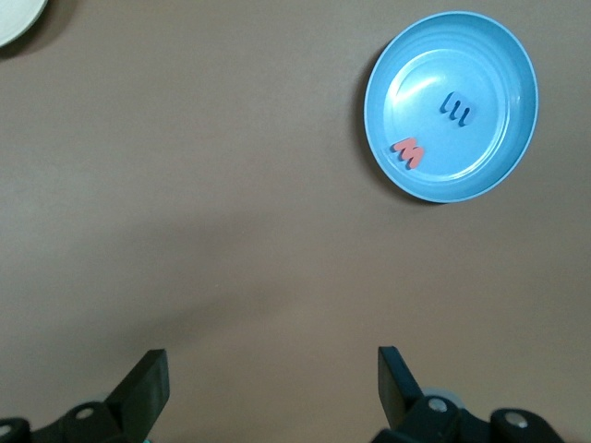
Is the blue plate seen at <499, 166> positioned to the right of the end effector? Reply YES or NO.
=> YES
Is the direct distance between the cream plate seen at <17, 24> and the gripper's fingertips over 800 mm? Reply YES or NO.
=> NO
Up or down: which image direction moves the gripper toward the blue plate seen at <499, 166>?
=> up
